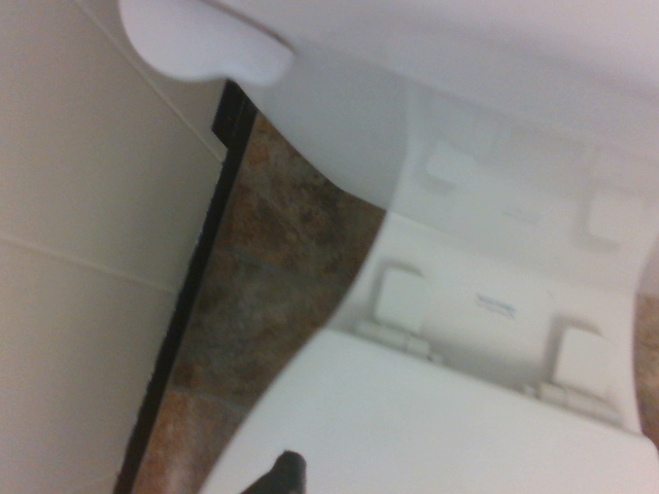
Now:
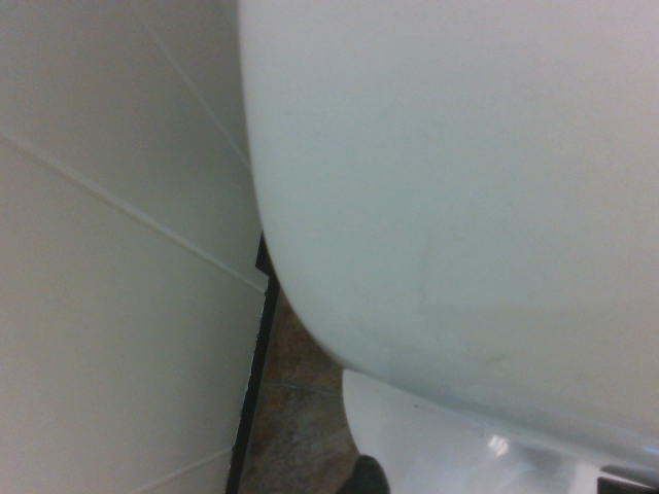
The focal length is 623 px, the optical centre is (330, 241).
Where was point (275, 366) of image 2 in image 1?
[230, 239]
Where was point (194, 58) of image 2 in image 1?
out of view
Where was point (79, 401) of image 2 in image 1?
[20, 153]
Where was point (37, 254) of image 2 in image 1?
out of view
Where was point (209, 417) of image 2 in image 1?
[153, 247]
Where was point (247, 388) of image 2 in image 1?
[198, 245]
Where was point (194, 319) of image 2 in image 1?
[140, 147]
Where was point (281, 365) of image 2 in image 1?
[235, 239]
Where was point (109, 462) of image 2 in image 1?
[46, 222]
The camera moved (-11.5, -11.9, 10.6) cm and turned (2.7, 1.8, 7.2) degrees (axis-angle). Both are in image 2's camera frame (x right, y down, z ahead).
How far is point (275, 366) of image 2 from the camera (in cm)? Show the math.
In image 1: (230, 239)
Lens distortion: small
With the camera's turn undone = (230, 239) rotated by (-2.7, -1.8, -7.2) degrees = (212, 282)
Shift in y = 282 - 366 = -84 px
Pixels from centre = 282 - 241 = 41 px
Depth = (focal length × move down - pixels from centre × move ahead) / shift = (623 × (-11.9) - 41 × 10.6) / (-84) = (-7413.7 - 434.6) / (-84) = -7848.3 / (-84) = 93.4 cm
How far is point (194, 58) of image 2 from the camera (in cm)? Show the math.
In image 1: out of view, so can't triangulate
Estimated depth ≈ 51.9 cm
